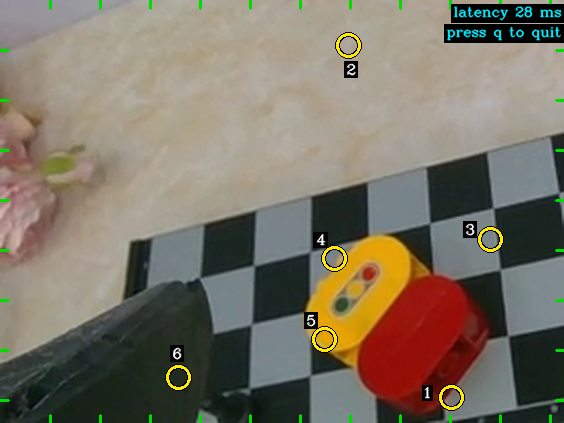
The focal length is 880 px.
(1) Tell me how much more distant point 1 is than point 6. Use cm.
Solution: About 27.7 cm
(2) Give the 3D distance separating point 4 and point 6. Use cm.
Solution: About 34.9 cm
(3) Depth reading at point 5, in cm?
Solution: About 43.0 cm
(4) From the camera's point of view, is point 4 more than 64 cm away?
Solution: No
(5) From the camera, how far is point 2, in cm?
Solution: About 60.3 cm
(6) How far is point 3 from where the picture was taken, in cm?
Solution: About 44.2 cm
